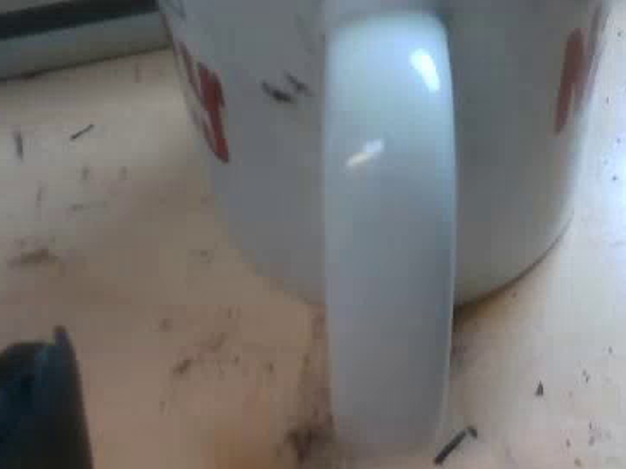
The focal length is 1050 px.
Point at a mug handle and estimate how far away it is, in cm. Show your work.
Location: (389, 139)
Endpoints: (324, 217), (455, 217)
Size in pixels = 455 - 324 = 131 px
Physical size ≈ 1.6 cm
Distance = focal length * physical size / size in pixels = 1050 * 1.6 / 131 = 12.8 cm
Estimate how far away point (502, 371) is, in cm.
19.7
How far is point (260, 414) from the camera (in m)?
0.193
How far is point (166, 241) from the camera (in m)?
0.220
